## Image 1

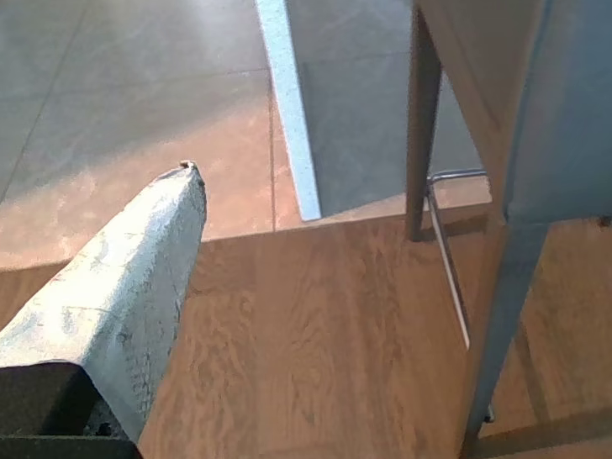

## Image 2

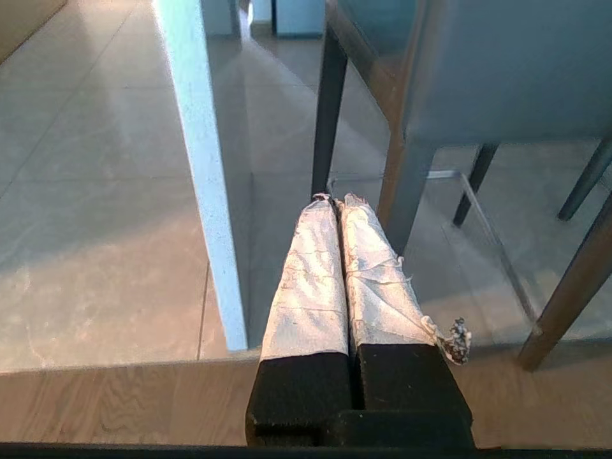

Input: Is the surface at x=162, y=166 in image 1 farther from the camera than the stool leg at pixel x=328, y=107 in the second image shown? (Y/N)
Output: Y
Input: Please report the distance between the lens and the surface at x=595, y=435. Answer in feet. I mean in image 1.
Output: 2.6 feet
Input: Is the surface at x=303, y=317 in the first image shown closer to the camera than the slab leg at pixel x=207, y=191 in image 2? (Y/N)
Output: N
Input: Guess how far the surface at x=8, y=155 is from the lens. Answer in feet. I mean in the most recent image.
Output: 4.1 feet
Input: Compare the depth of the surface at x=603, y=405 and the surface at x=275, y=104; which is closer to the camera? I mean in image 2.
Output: the surface at x=603, y=405
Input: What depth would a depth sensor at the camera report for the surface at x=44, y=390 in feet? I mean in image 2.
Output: 2.5 feet
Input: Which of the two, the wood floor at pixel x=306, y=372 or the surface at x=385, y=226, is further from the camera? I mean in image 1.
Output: the surface at x=385, y=226
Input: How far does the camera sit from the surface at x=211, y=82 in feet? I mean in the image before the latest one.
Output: 4.9 feet
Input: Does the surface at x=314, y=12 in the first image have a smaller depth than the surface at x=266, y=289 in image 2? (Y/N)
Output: N
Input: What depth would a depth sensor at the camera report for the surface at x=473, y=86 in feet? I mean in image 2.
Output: 1.3 feet
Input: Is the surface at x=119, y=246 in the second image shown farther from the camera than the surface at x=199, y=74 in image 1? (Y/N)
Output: N
